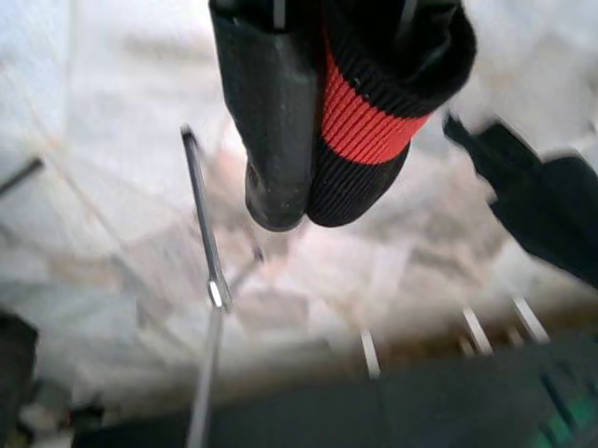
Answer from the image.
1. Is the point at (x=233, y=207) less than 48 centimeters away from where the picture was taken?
no
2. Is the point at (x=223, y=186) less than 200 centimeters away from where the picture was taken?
yes
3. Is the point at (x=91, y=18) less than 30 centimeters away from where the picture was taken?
no
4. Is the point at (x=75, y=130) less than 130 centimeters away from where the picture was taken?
yes
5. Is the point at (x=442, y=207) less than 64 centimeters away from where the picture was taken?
no
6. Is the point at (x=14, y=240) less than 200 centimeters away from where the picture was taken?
yes
